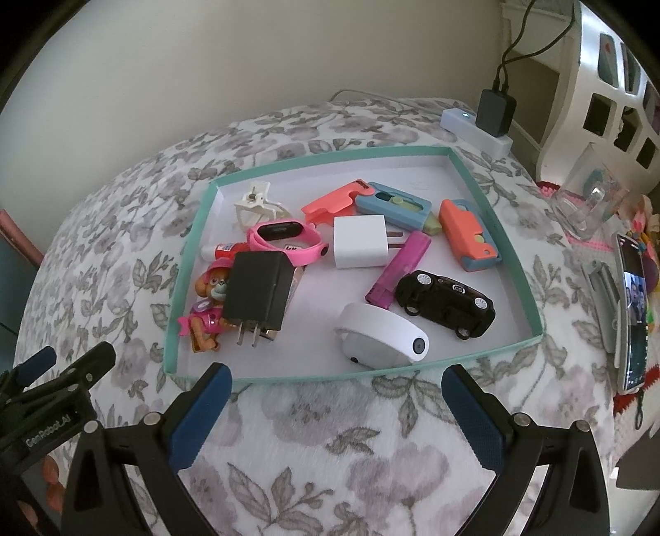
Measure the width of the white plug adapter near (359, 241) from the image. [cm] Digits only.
4.2
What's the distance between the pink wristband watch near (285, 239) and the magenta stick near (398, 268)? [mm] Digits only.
108
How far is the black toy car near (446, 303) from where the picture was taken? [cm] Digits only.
16.5
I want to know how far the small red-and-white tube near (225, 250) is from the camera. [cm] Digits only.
21.8
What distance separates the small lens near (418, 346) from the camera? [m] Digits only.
0.142
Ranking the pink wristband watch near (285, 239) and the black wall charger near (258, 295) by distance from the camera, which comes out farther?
pink wristband watch
